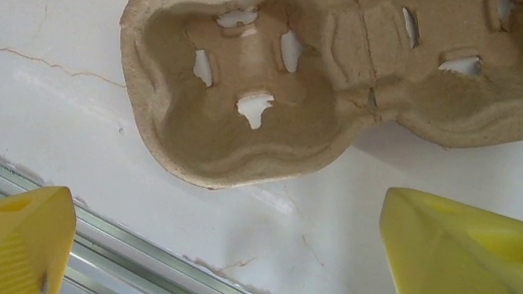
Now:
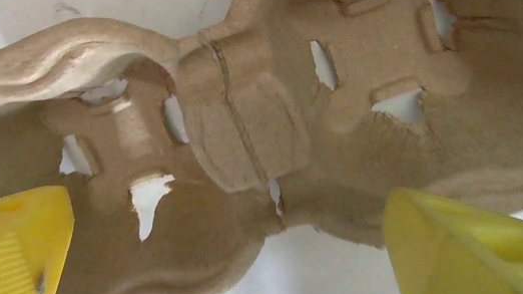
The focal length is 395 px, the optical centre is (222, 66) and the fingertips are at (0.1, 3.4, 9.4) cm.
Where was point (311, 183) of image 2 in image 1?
[399, 94]
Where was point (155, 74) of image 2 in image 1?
[281, 12]
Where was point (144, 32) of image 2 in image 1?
out of view
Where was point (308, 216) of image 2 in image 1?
[397, 114]
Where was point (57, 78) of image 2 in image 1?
out of view
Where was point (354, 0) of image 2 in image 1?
out of view
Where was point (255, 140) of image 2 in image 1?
[373, 45]
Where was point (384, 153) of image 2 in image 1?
[450, 91]
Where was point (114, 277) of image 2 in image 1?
[233, 147]
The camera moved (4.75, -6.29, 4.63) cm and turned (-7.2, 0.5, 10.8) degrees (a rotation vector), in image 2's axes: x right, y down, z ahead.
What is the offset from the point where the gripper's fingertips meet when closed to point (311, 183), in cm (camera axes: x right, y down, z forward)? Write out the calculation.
Same point in image 1: (399, 94)
Lens distortion: small
Corrected for the turn = (399, 94) rotated by (7.2, -0.5, -10.8) degrees = (393, 11)
Disparity in y = 11 - 183 = -172 px
Pixels from centre = 11 - 66 = -55 px
Depth = (focal length · move down - pixels from centre · move ahead) / disparity = (395 · (-6.29) - (-55) · 4.63) / (-172) = (-2484.55 - (-254.65)) / (-172) = -2229.9 / (-172) = 13.0 cm
Right of the camera = (x - centre x) · depth / focal length = (311 - 222) · 13.0 / 395 = 2.9 cm
Down from the camera = (y - centre y) · depth / focal length = (183 - 66) · 13.0 / 395 = 3.9 cm
From the fingertips = (right, down, depth) - fingertips = (2.9, 3.9, 13.0) - (0.1, 3.4, 9.4) = (2.8, 0.5, 3.6) cm
Would the fingertips close on that exact spot? no
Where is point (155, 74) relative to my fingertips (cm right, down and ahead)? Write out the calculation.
Same point in image 1: (281, 12)
Lens distortion: small
Corrected for the turn = (281, 12) rotated by (7.2, -0.5, -10.8) degrees = (263, -50)
Disparity in y = -50 - 74 = -124 px
Pixels from centre = -50 - 66 = -116 px
Depth = (focal length · move down - pixels from centre · move ahead) / disparity = (395 · (-6.29) - (-116) · 4.63) / (-124) = (-2484.55 - (-537.08)) / (-124) = -1947.47 / (-124) = 15.7 cm
Right of the camera = (x - centre x) · depth / focal length = (155 - 222) · 15.7 / 395 = -2.7 cm
Down from the camera = (y - centre y) · depth / focal length = (74 - 66) · 15.7 / 395 = 0.3 cm
From the fingertips = (right, down, depth) - fingertips = (-2.7, 0.3, 15.7) - (0.1, 3.4, 9.4) = (-2.8, -3.1, 6.3) cm
Would the fingertips close on that exact spot? no
